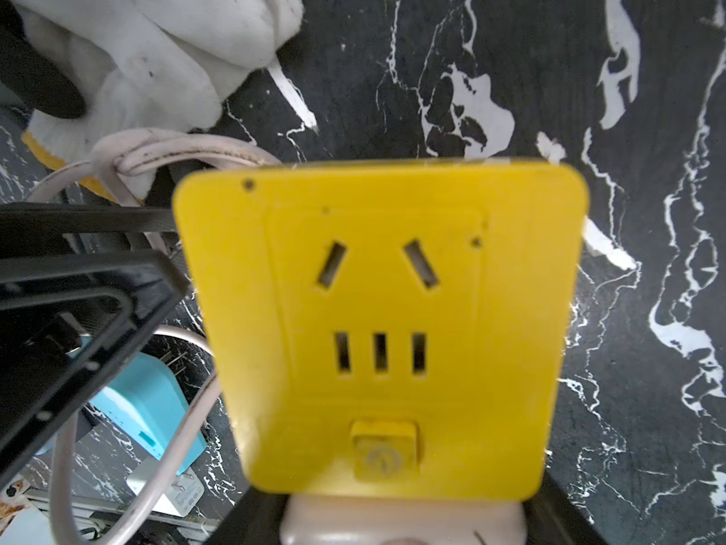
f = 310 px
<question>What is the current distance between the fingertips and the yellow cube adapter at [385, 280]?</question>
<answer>68 mm</answer>
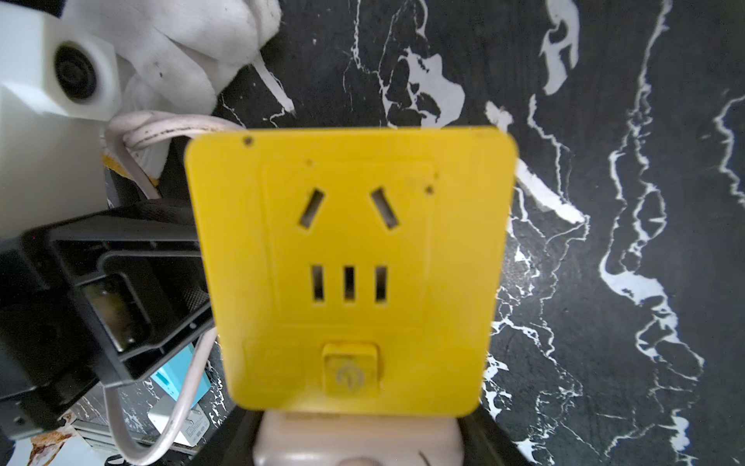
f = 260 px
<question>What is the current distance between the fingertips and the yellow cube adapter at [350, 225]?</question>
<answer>69 mm</answer>
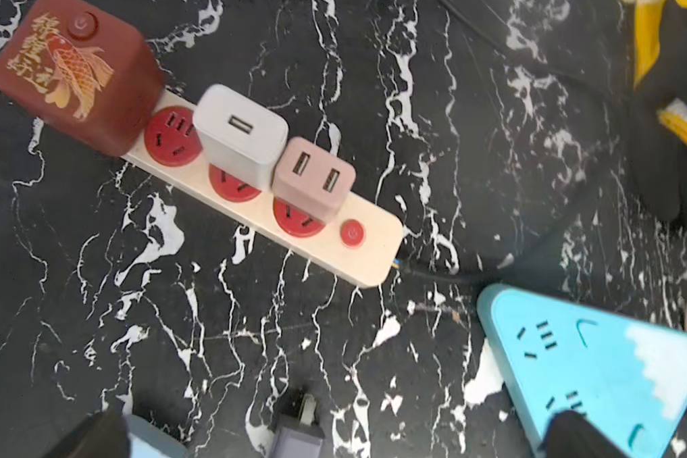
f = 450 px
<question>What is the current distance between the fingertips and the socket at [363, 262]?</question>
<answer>187 mm</answer>
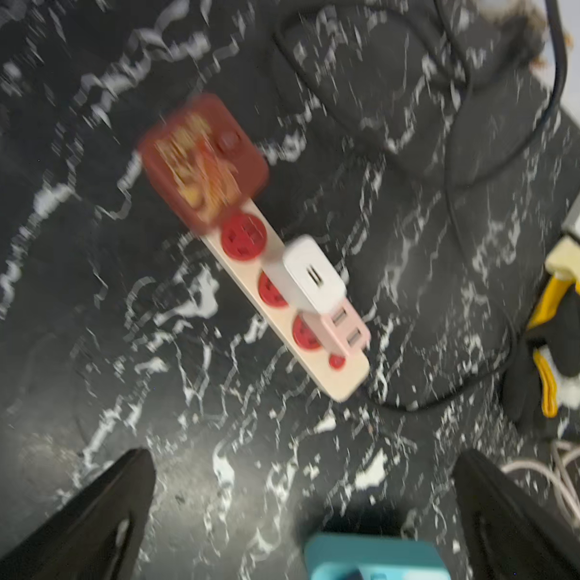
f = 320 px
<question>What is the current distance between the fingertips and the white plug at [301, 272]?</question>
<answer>124 mm</answer>
